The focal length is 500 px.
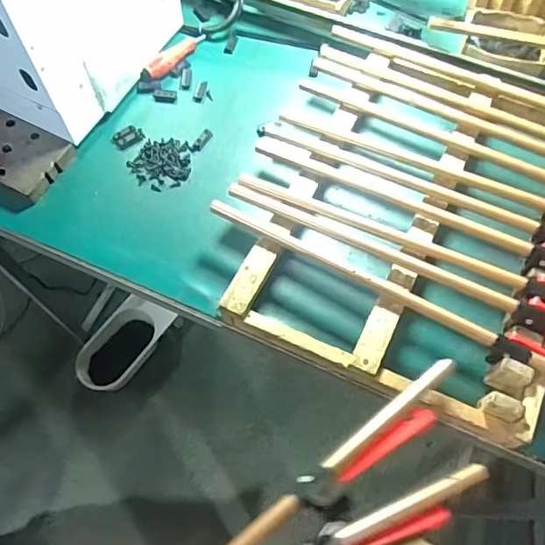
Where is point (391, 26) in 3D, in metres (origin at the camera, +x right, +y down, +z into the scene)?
(0.203, -0.420, 0.860)

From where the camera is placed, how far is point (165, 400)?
143.5cm

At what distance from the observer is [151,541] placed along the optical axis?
129.9 centimetres

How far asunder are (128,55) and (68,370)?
3.339ft

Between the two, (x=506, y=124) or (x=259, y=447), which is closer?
(x=506, y=124)

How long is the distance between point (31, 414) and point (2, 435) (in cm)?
9.3

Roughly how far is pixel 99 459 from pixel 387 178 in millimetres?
1165

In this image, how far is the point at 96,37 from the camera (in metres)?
0.68

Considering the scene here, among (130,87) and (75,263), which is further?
(130,87)

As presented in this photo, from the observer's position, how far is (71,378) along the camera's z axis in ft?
4.80

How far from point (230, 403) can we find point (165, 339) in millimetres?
259

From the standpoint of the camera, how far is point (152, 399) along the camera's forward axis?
1440 millimetres

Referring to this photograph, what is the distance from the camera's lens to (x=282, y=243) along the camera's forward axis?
2.077ft

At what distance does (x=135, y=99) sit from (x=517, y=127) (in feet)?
1.89

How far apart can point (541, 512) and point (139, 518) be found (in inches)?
38.94

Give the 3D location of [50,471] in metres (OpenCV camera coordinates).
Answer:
(-0.617, 0.554, 1.398)

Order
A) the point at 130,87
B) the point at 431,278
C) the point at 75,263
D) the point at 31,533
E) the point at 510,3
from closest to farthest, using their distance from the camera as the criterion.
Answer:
the point at 431,278 < the point at 75,263 < the point at 130,87 < the point at 510,3 < the point at 31,533

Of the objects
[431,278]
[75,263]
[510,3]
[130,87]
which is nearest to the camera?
[431,278]

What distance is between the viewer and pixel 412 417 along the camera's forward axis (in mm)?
518

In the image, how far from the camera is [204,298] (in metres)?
0.66

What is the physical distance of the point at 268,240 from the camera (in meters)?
0.64

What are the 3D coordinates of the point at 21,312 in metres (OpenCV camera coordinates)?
(-0.760, 0.121, 1.523)

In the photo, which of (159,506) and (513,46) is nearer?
(513,46)
